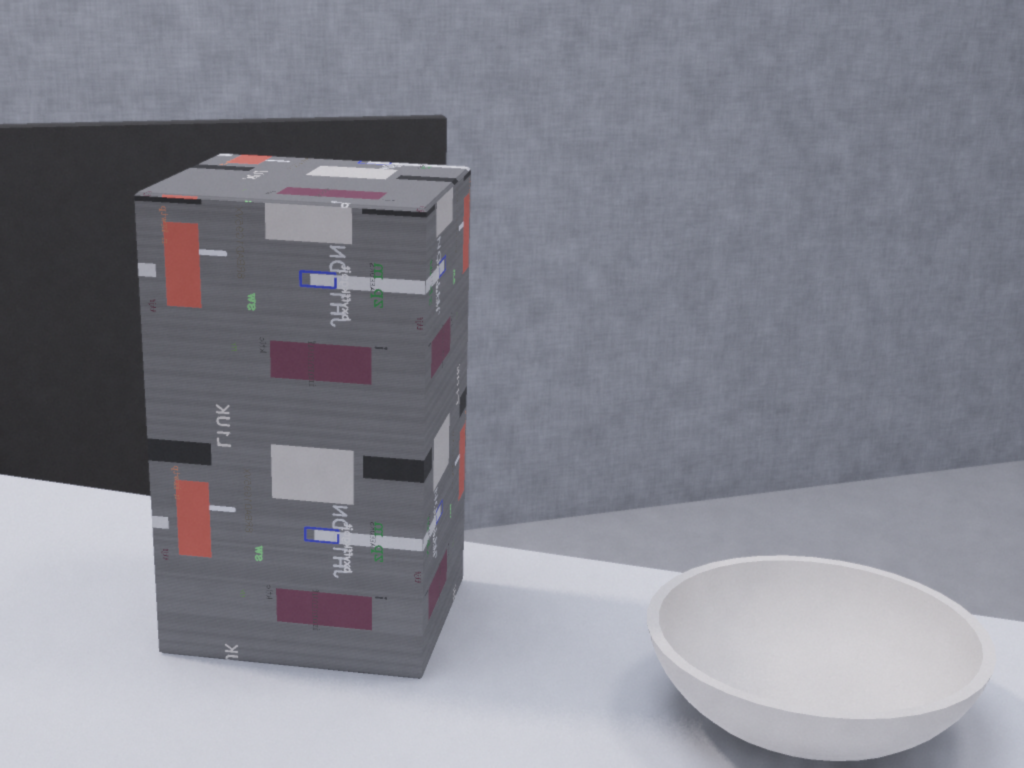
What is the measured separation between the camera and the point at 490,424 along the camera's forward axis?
10.205 feet

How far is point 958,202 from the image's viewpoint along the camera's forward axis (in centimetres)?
336.6

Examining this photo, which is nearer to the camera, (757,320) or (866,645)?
(866,645)

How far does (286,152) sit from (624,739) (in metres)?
0.471

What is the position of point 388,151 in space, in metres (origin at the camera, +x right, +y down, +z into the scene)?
(-0.066, -0.124, 0.767)

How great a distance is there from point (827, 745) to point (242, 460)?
15.7cm

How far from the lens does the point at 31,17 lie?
2546 mm

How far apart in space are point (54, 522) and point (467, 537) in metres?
2.684

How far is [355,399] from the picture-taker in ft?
1.160

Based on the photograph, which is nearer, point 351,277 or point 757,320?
point 351,277

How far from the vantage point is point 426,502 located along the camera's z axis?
36.3 centimetres

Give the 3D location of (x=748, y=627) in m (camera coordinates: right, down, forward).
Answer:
(0.064, 0.065, 0.388)

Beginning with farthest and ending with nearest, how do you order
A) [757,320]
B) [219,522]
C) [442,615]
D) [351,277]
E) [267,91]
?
[757,320] > [267,91] > [442,615] > [219,522] > [351,277]

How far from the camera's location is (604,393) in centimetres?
318.7

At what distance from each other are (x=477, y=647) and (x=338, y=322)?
0.103m

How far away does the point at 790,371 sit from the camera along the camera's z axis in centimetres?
334.4

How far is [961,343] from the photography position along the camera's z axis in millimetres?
3495

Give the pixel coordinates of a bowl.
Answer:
(819,654)
